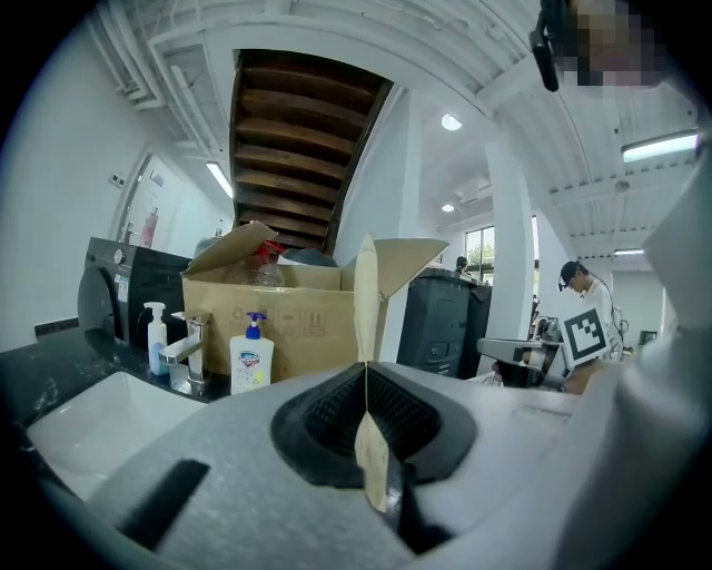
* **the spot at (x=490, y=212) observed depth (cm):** 457.9
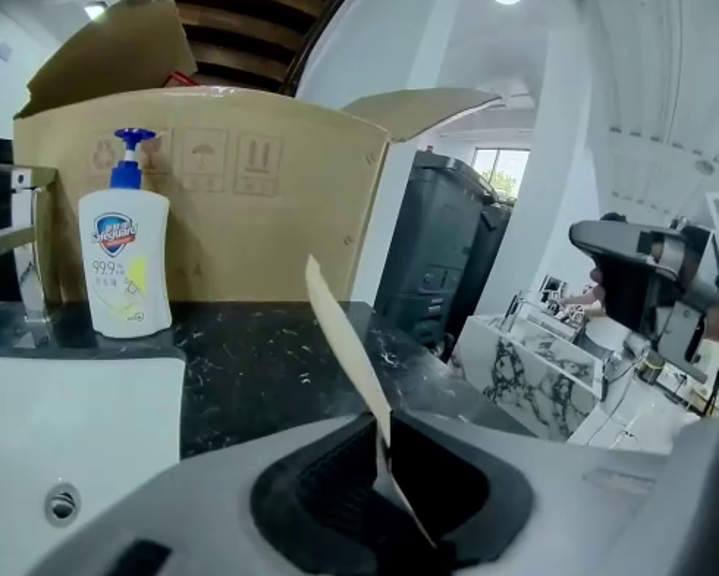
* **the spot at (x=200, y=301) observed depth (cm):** 27.7
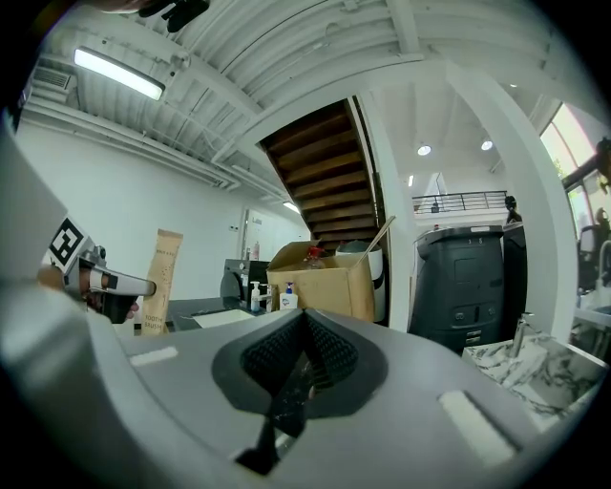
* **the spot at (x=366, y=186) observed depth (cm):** 189.6
